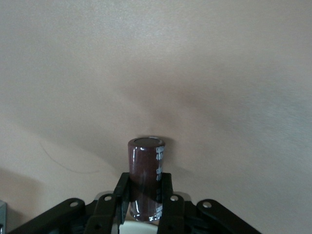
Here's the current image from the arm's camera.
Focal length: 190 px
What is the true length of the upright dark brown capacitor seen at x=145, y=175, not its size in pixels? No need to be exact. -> approximately 7 cm
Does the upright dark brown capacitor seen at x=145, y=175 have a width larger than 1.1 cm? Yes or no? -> yes
